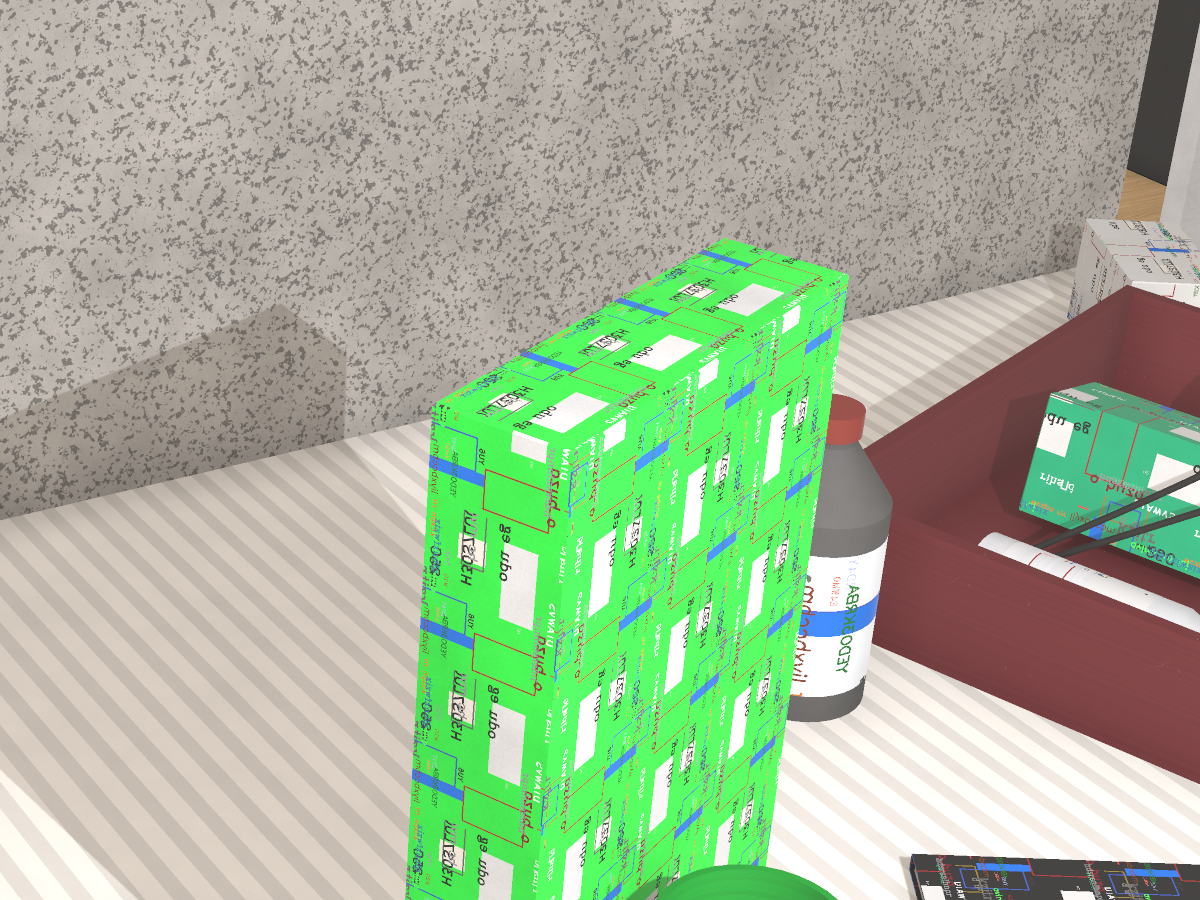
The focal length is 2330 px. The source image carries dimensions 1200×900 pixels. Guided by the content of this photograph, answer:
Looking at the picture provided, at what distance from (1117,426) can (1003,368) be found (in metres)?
0.10

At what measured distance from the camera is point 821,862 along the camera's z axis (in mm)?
1067

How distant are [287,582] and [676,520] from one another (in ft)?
1.59

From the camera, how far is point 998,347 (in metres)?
1.61

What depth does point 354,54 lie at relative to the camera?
1.30 m

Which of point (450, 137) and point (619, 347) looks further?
point (450, 137)

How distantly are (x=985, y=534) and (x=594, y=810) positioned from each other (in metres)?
0.59

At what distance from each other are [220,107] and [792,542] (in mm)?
500

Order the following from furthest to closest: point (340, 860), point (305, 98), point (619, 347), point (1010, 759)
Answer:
point (305, 98) → point (1010, 759) → point (340, 860) → point (619, 347)

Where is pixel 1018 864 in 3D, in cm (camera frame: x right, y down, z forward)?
(19.0, 18.9, 106.2)

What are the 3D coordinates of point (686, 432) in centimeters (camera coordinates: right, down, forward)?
(2.9, -0.6, 79.3)

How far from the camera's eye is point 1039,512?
4.443 ft

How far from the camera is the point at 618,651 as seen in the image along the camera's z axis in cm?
79.9

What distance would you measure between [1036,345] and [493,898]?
72.2 centimetres

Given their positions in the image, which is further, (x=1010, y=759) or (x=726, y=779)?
(x=1010, y=759)

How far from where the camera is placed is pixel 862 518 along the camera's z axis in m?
1.13

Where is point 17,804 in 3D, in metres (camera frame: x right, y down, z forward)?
(-0.264, 0.160, 1.057)

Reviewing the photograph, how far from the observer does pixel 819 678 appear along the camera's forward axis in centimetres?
115.9

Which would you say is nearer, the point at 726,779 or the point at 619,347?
the point at 619,347

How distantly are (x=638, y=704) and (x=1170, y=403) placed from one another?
0.80m

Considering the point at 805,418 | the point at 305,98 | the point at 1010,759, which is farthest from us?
the point at 305,98

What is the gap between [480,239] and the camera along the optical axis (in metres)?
1.41

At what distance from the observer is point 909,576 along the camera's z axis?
3.987ft
